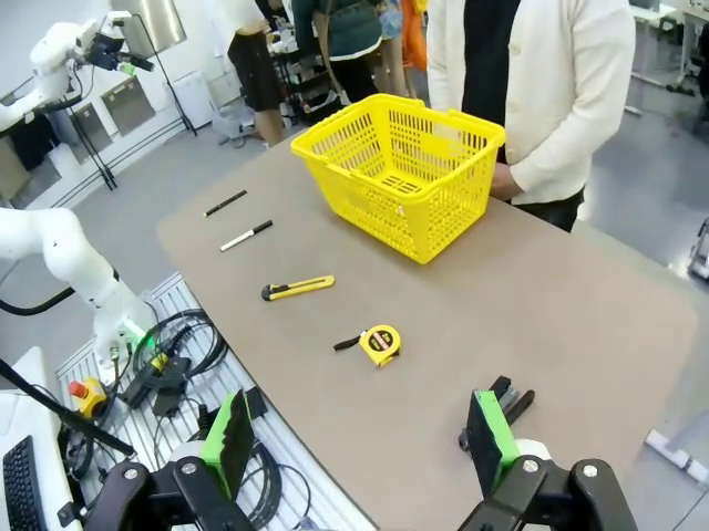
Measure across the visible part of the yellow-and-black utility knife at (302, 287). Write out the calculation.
Actual size ≈ 14.2 cm
Edge pixels: (261, 294), (333, 282)
Apparent size = sqrt((333 - 261)^2 + (294 - 282)^2) = 73 px
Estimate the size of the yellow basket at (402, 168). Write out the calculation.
Actual size ≈ 39.3 cm
Edge pixels: (296, 139), (486, 203)
Apparent size = sqrt((486 - 296)^2 + (203 - 139)^2) = 200 px
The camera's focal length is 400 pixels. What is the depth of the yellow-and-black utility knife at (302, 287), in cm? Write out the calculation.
Depth = focal length * actual size / apparent size = 400 * 14.2 / 73 = 77.8 cm
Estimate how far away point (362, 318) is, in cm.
67.5
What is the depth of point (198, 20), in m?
3.312
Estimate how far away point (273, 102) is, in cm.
258.0
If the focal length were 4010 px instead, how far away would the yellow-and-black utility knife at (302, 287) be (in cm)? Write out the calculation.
Depth = focal length * actual size / apparent size = 4010 * 14.2 / 73 = 780.0 cm
